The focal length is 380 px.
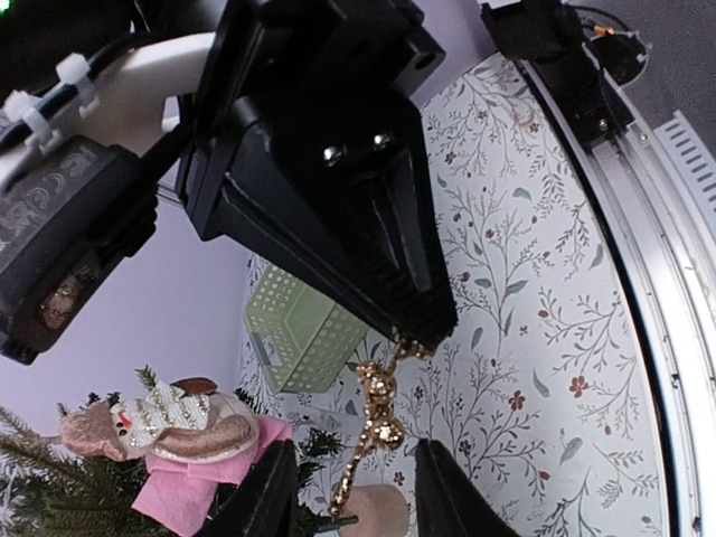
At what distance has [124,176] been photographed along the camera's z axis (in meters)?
0.07

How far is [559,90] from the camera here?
375mm

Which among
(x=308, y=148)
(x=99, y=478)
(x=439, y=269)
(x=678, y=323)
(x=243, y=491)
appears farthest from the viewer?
(x=678, y=323)

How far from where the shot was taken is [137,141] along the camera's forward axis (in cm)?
8.7

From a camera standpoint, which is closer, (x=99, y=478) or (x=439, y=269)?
(x=439, y=269)

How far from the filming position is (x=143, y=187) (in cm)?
7.5

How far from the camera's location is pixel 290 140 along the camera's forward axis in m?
0.09

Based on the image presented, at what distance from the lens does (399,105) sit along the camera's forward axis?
11.7 cm

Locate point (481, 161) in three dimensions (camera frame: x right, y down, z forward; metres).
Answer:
(0.161, -0.130, 0.456)

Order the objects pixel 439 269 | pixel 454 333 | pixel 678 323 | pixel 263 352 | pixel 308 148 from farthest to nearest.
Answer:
pixel 263 352 → pixel 454 333 → pixel 678 323 → pixel 439 269 → pixel 308 148

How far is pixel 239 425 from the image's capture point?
19.8 centimetres

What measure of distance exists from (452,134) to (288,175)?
477 millimetres

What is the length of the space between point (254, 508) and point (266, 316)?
24.25 inches

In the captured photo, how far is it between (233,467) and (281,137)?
0.18 meters

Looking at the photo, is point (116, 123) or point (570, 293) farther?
point (570, 293)

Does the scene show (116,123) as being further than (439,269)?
No

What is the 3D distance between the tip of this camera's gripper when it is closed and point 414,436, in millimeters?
344

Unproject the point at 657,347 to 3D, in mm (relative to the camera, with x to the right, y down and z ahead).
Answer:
(250, 69, 242)

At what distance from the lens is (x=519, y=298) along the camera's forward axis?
1.187 feet

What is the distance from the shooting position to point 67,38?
3.55 inches

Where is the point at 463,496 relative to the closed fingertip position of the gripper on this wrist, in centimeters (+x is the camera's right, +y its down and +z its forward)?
(2.1, -0.5, -2.9)

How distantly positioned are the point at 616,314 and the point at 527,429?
13.2 centimetres

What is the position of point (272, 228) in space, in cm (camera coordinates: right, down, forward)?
(-2.4, -1.0, 11.0)

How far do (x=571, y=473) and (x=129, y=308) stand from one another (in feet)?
2.53

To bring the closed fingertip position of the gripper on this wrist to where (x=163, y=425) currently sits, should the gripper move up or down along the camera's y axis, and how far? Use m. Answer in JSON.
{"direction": "down", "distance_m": 0.037}

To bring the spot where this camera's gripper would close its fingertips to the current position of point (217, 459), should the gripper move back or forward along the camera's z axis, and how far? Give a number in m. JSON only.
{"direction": "forward", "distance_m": 0.088}

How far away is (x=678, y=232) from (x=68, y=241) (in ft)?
1.28
